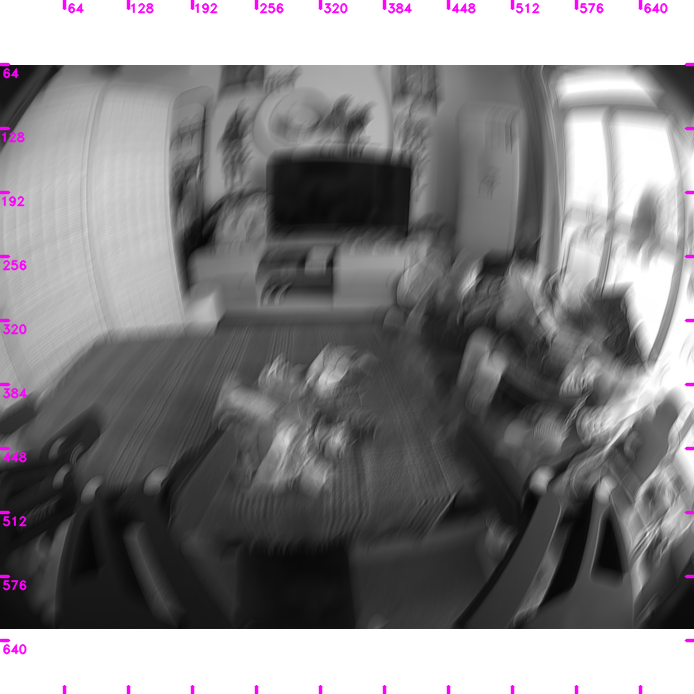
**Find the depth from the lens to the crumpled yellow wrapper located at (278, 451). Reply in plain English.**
The depth is 0.273 meters.

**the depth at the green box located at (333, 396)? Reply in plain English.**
The green box located at (333, 396) sits about 0.390 meters away.

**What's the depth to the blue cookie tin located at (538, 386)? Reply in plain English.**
The depth is 0.391 meters.

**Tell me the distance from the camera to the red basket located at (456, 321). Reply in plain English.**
Somewhere near 0.550 meters.

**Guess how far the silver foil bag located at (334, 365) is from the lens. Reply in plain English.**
0.481 meters from the camera.

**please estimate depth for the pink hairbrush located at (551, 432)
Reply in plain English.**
The pink hairbrush located at (551, 432) sits about 0.351 meters away.

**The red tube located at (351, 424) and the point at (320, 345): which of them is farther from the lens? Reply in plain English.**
The point at (320, 345).

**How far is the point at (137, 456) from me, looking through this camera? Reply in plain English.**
I'd estimate 0.312 meters.

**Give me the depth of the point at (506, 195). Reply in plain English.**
The camera is 1.367 meters from the point at (506, 195).

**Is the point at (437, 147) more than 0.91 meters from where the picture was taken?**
Yep

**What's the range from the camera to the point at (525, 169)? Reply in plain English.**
Roughly 1.331 meters.

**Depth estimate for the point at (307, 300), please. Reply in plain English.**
Somewhere near 1.739 meters.

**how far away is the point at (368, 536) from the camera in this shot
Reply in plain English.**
About 0.353 meters.

